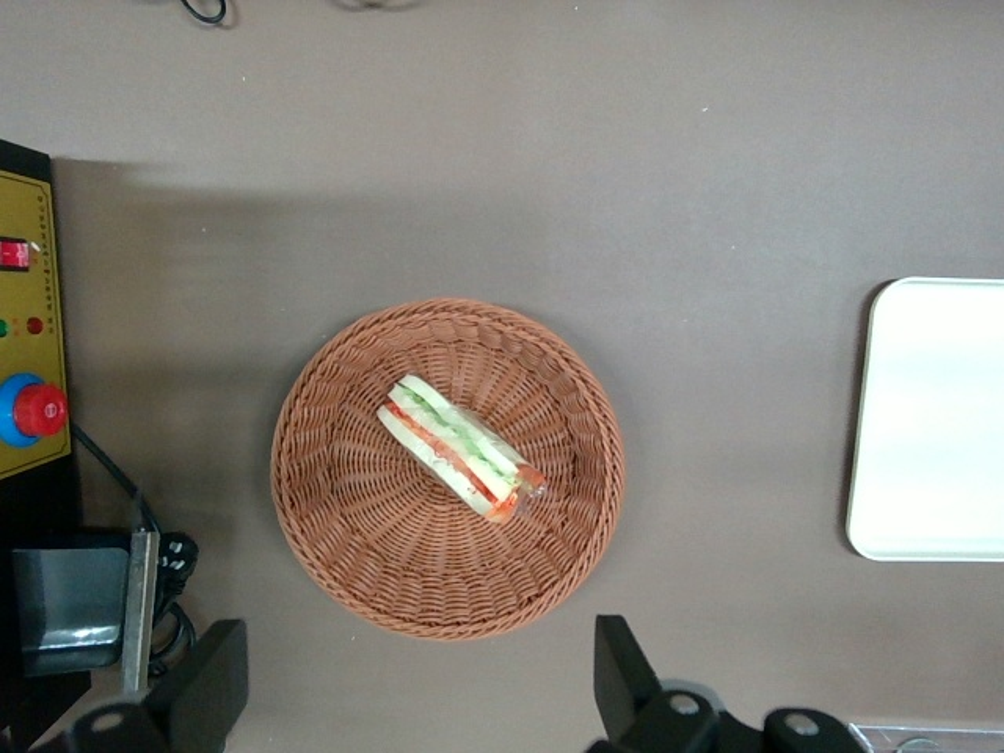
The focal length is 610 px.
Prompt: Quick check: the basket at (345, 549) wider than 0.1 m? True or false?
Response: True

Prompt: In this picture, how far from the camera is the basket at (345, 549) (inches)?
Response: 21.2 in from the camera.

